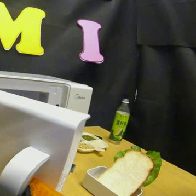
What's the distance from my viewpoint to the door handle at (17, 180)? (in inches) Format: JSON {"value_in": 3.9}
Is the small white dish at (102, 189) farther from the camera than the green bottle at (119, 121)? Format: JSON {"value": false}
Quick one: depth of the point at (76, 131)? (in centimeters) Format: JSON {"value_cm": 12.2}
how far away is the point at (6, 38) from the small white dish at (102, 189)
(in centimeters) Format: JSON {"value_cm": 71.3}
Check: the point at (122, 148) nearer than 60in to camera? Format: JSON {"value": true}
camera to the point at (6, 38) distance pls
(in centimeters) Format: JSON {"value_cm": 63.4}
